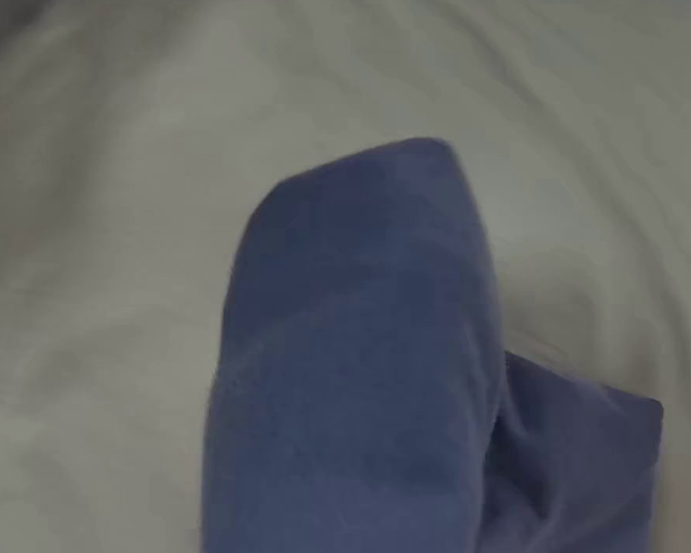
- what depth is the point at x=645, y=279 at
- 22.5 centimetres.
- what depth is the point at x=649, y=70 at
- 35.2 centimetres.
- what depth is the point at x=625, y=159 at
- 27.3 centimetres.
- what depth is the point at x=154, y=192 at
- 22.9 centimetres.
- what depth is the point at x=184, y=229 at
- 21.8 centimetres.
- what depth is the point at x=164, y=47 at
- 29.7 centimetres.
